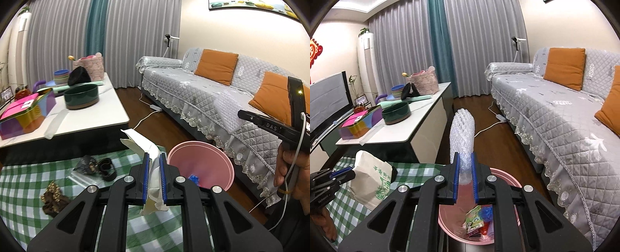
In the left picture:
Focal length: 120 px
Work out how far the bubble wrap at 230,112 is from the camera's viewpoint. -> It's about 22.5 centimeters away.
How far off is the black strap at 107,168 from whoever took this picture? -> Roughly 27.0 centimeters.
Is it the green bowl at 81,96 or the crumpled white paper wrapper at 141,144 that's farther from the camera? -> It would be the green bowl.
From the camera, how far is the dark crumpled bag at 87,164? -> Depth: 25.8 centimeters.
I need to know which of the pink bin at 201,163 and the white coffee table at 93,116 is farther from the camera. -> Probably the pink bin.
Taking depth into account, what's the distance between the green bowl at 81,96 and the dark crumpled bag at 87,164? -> My estimate is 22.7 centimeters.
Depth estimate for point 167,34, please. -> The camera is 166.1 centimeters from point 167,34.
